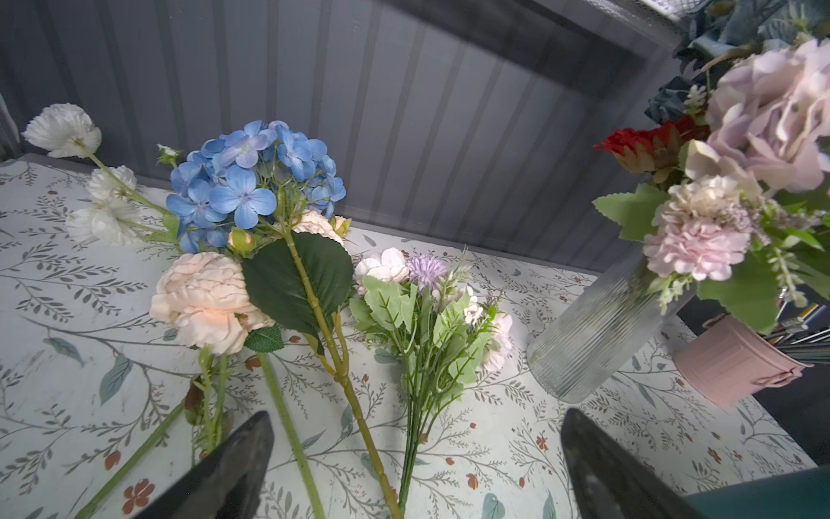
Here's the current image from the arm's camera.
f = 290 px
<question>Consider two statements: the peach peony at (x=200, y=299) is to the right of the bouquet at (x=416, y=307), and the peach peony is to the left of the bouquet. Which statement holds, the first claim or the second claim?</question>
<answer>the second claim</answer>
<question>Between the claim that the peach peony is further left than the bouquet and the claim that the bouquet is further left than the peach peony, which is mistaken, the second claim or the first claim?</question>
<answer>the second claim</answer>
